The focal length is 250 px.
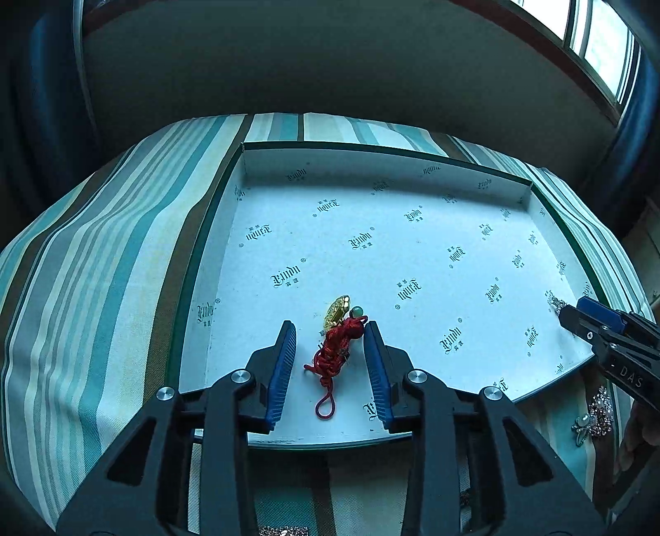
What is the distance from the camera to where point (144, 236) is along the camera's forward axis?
0.163m

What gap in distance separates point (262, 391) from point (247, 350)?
0.176ft

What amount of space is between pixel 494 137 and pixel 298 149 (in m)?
0.644

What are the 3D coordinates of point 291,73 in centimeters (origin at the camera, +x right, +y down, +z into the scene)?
(-8.4, -41.6, 42.5)

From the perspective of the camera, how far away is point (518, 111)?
1.538 feet

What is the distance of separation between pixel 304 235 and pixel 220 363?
10.1cm

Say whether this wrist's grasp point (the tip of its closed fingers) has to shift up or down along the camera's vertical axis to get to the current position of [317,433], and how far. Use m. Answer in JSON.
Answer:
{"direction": "down", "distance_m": 0.044}

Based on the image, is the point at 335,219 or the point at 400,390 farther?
the point at 335,219

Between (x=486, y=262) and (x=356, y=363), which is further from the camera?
(x=486, y=262)

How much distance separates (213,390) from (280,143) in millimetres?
192

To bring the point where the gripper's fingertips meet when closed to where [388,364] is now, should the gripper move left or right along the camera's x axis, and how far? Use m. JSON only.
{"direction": "right", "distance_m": 0.021}

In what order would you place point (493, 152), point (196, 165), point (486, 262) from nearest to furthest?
1. point (486, 262)
2. point (196, 165)
3. point (493, 152)

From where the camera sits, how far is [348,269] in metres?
0.162

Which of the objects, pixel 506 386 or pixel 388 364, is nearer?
pixel 388 364

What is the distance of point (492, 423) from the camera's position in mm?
49

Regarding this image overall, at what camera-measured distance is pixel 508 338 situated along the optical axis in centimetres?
13.9

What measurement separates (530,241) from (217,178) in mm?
341

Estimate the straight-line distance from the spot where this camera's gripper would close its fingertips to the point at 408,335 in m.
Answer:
0.046

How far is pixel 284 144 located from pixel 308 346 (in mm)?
162

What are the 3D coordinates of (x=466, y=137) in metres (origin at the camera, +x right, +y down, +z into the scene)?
(0.361, -0.343, 0.536)

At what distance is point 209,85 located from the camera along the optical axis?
1.369ft

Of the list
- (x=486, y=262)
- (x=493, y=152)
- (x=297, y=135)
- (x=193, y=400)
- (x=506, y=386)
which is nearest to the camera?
(x=193, y=400)

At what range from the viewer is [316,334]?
134 mm

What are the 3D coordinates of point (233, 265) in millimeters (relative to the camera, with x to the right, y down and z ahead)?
(-62, -1, 155)

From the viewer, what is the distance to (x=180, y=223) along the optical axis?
6.96 inches

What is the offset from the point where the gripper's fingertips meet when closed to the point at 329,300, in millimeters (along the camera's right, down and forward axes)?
(0, -15, 17)

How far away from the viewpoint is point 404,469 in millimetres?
92
